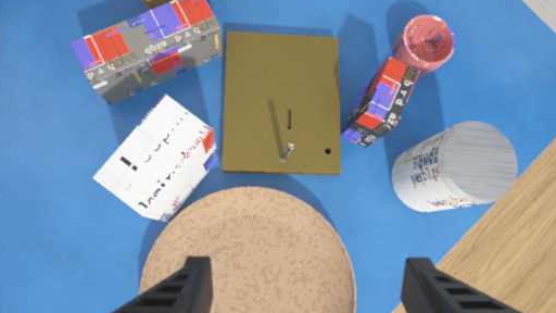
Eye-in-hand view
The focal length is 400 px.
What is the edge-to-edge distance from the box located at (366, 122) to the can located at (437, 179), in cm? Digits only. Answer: 4
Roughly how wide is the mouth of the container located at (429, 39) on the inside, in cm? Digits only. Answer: 5
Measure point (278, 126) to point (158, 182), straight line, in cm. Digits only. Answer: 16
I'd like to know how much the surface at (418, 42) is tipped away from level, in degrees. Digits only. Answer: 1
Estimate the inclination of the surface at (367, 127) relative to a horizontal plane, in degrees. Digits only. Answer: 90
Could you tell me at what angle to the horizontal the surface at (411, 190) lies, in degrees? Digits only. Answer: 90
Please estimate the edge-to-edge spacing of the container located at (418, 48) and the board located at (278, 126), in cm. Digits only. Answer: 7
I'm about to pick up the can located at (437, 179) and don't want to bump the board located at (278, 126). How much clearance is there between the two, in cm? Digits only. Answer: 6
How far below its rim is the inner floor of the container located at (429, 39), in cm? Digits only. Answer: 4
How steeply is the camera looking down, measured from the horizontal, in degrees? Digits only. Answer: 77
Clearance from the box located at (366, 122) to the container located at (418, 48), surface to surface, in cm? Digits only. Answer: 4
